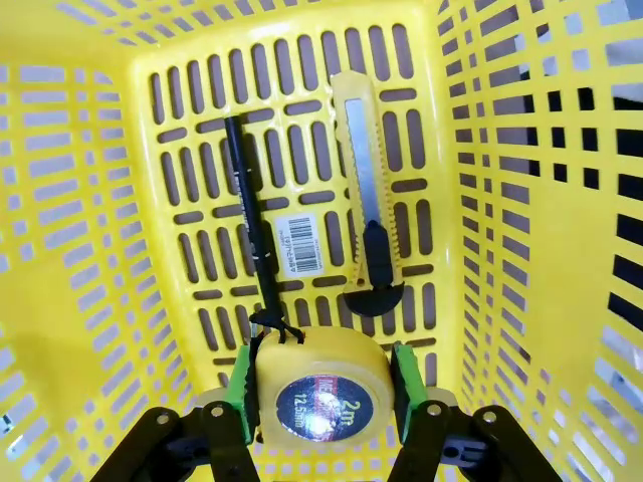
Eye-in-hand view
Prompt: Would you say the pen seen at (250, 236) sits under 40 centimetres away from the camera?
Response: yep

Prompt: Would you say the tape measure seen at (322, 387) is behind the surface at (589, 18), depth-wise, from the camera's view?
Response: yep

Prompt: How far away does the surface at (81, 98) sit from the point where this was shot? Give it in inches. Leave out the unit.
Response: 6.2

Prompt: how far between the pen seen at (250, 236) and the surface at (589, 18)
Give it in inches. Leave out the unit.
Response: 7.6

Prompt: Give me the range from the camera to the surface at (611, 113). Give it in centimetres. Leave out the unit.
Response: 7.2

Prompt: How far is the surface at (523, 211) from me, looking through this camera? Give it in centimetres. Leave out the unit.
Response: 13.1

